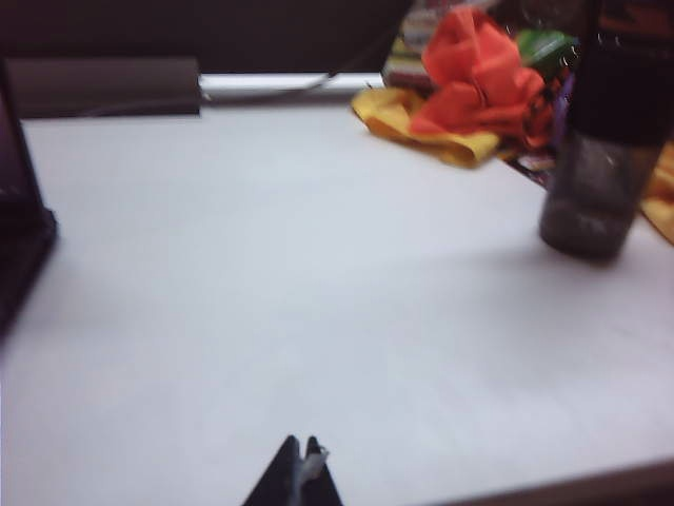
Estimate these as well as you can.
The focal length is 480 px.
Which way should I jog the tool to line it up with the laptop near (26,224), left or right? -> left
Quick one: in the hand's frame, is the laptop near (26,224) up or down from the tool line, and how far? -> down: 8.9 centimetres
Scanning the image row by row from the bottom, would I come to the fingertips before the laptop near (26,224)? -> yes
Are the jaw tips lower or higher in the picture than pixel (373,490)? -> higher
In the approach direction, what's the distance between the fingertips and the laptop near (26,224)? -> 25.1 centimetres
